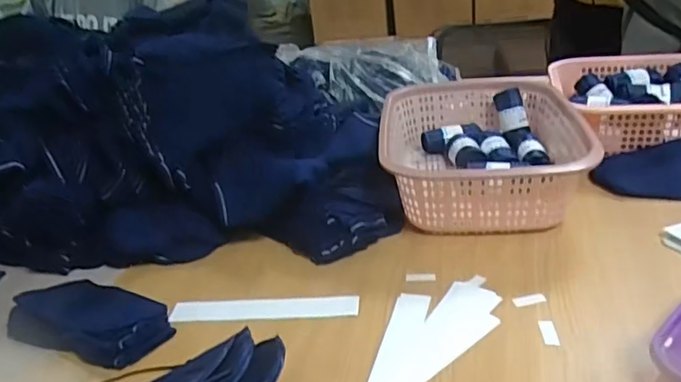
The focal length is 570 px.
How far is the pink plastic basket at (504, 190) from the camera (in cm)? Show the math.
Edge pixels: (378, 154), (603, 154)
Physical span ≈ 34.4 cm
Span in the image = 603 - 378 = 225 px
Depth = focal length * physical span / span in the image = 570 * 34.4 / 225 = 87.1 cm
